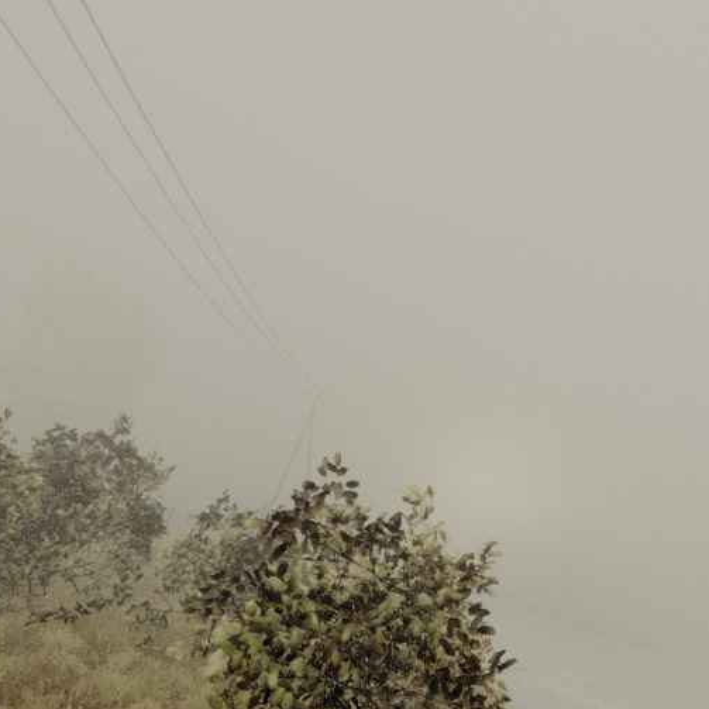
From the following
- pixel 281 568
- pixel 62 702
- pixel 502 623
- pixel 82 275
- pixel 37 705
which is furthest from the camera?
pixel 82 275

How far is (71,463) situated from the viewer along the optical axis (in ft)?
29.6

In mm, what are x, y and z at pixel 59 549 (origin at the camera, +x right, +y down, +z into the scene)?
(-4936, 3332, 8075)

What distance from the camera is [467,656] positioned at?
156 inches

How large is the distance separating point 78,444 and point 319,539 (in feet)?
24.2

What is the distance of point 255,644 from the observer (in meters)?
3.74

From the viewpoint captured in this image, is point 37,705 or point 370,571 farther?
point 37,705

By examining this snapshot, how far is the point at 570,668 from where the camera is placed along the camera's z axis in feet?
77.3

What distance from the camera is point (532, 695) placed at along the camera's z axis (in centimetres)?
1467

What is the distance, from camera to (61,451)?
939 centimetres

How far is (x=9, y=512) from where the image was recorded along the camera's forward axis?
7.82 m

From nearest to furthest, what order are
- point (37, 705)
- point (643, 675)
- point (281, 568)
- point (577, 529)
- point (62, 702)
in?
point (281, 568)
point (37, 705)
point (62, 702)
point (643, 675)
point (577, 529)

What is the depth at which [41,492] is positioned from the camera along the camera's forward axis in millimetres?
9034

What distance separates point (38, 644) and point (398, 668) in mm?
6151

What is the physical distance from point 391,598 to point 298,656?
3.02 ft

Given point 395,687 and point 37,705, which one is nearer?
point 395,687

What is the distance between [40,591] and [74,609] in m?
2.02

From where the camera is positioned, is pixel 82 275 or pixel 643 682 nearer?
pixel 643 682

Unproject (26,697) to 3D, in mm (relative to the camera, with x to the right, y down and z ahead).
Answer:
(-3746, 3974, 5494)

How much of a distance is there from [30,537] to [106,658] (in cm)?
326
